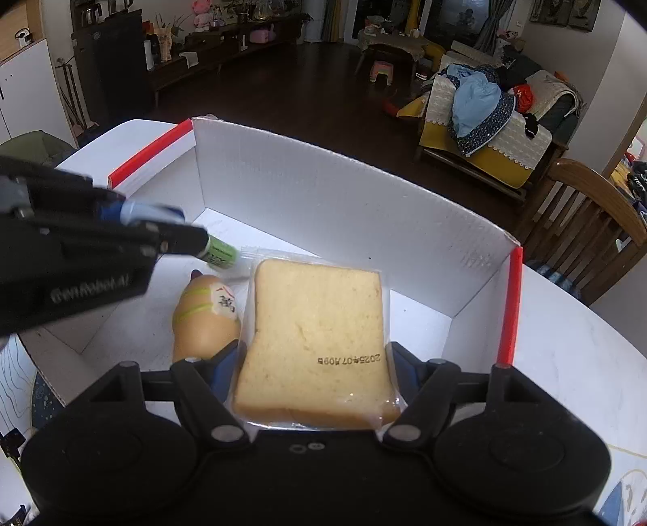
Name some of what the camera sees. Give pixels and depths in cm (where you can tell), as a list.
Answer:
- orange bottle-shaped toy (204, 320): 18.1 cm
- plastic-wrapped bread slice (316, 336): 13.4 cm
- small green tube (220, 255)
- wooden chair (586, 219)
- white marble table (566, 344): 25.2 cm
- white corrugated box (344, 194): 21.5 cm

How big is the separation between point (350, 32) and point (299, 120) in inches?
119.25

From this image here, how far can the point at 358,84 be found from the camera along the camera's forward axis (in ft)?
7.882

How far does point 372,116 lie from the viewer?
1999 mm

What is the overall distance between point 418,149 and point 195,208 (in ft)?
5.315

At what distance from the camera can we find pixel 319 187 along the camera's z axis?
22.0cm

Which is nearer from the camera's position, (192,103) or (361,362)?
(361,362)

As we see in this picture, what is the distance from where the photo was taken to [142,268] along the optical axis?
0.095 metres

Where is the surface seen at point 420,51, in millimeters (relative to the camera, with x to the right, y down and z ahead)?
(1002, -2209, 2221)

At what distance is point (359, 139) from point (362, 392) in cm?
189.4

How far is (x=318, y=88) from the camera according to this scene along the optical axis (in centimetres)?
222.2

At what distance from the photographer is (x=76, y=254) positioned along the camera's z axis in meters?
0.072

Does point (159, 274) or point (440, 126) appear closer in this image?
point (159, 274)

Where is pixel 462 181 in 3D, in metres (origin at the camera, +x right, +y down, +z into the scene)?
(0.874, -0.577, 1.616)

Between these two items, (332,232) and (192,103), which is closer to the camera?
(332,232)

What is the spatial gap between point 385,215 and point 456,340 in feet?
0.368

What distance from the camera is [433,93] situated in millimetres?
1255

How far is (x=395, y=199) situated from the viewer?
0.648 feet
